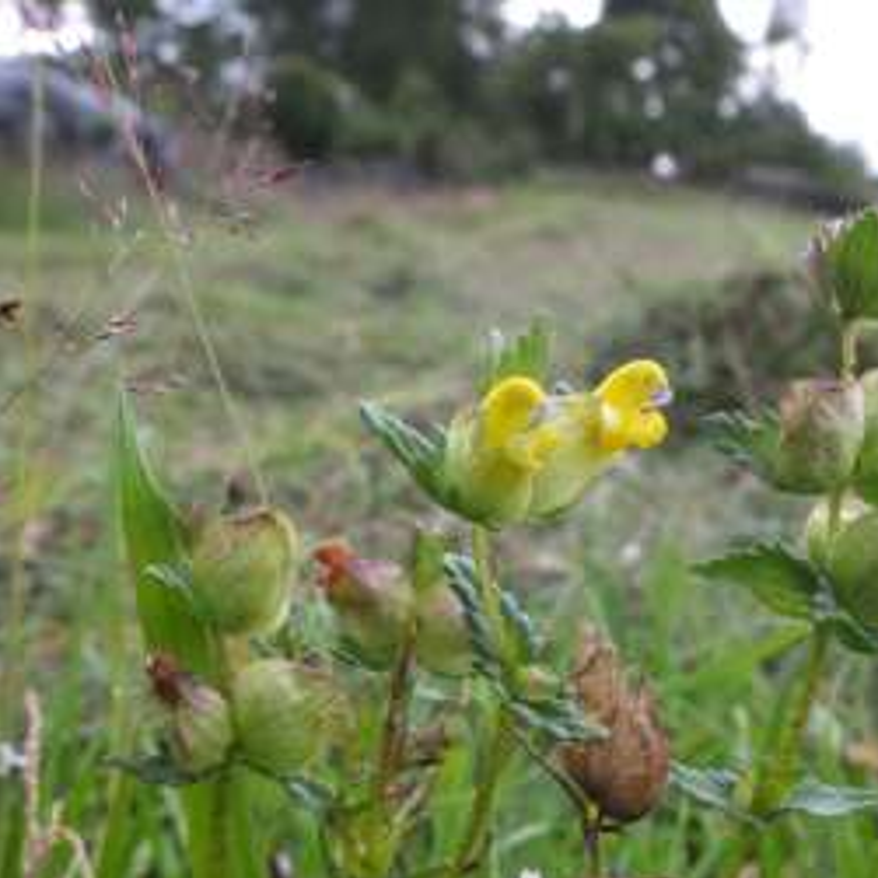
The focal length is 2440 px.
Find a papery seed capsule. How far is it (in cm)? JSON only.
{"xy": [624, 739], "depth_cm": 22.4}
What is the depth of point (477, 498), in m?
0.217
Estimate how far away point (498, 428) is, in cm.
21.4
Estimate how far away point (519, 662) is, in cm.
22.1
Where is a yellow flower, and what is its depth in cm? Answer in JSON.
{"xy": [603, 432], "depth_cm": 21.8}
